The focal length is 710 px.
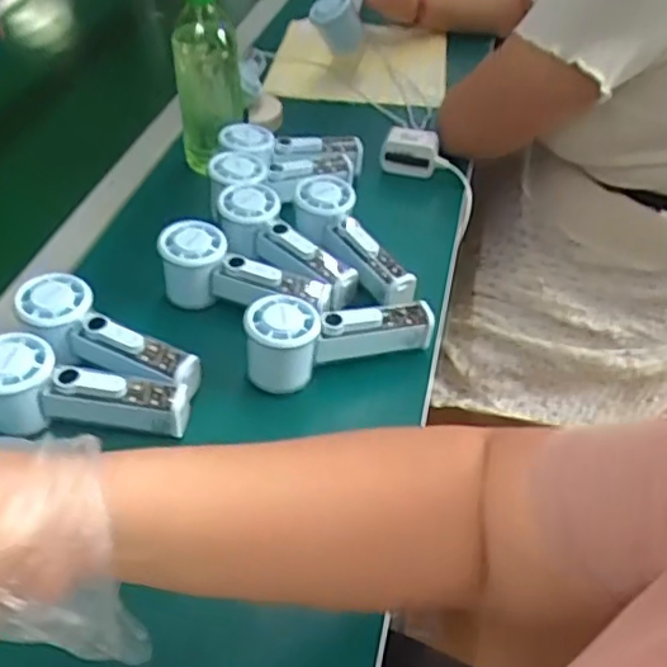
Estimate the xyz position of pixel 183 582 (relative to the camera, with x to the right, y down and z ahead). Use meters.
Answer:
(-0.066, 0.110, 0.313)

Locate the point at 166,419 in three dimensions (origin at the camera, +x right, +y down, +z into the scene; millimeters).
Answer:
(-118, 61, 504)

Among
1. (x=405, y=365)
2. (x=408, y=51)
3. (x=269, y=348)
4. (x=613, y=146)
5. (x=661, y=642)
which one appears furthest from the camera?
(x=408, y=51)

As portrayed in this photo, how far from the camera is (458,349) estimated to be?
0.90 metres

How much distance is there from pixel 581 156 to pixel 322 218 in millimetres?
367

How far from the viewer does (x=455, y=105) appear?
81.5cm

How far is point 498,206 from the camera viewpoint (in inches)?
40.21

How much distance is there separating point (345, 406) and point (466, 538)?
327mm

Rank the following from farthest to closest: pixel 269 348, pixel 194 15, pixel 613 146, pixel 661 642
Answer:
pixel 613 146 → pixel 194 15 → pixel 269 348 → pixel 661 642

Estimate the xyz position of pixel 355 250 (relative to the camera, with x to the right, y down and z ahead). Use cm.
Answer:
(1.9, -7.2, 61.8)

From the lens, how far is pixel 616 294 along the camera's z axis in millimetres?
884

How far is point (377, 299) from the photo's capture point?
24.32 inches

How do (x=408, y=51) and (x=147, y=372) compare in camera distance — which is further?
(x=408, y=51)

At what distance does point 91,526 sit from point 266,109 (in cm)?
69.7

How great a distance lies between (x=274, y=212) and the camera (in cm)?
63.3

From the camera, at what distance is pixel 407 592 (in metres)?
0.34

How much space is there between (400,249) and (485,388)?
0.826 feet

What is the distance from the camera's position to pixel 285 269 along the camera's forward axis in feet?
2.00

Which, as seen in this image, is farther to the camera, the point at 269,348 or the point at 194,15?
the point at 194,15

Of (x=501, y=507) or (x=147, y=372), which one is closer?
(x=501, y=507)

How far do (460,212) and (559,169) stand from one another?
164 millimetres

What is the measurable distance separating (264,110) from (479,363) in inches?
16.26

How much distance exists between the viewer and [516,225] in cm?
92.4
